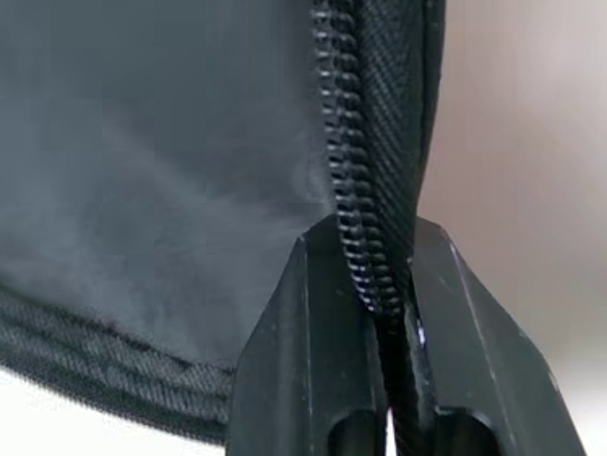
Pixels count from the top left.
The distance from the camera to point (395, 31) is 0.07 m.
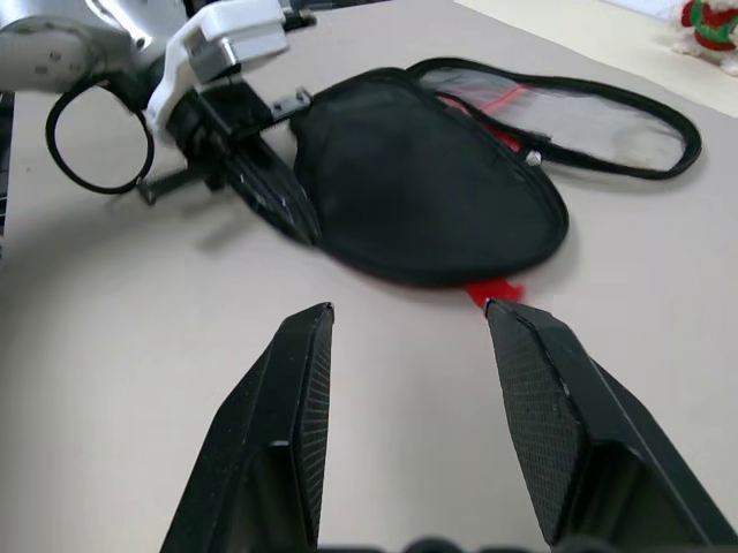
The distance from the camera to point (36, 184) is 0.33 m.
